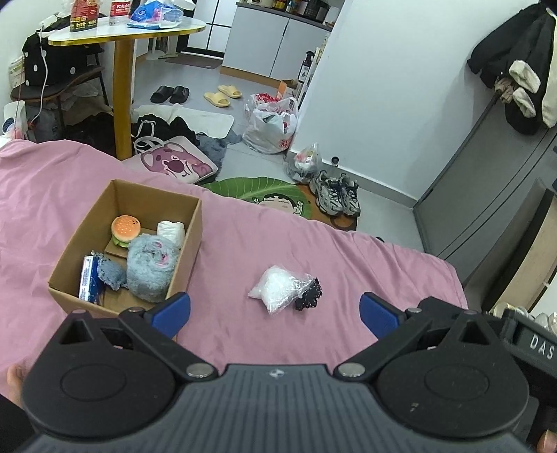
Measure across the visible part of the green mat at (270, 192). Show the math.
Real size ≈ 42.1 cm
Opposite edges: (222, 180), (309, 203)
Size in the image = sqrt((309 - 222)^2 + (203 - 180)^2) = 90 px
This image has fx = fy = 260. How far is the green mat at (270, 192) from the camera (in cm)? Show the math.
Depth = focal length * real size / size in the image = 260 * 42.1 / 90 = 121.6 cm
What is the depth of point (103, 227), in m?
0.324
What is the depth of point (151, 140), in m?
1.041
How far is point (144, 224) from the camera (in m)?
0.379
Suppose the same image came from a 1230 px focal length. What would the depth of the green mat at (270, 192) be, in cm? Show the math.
Depth = focal length * real size / size in the image = 1230 * 42.1 / 90 = 575.4 cm
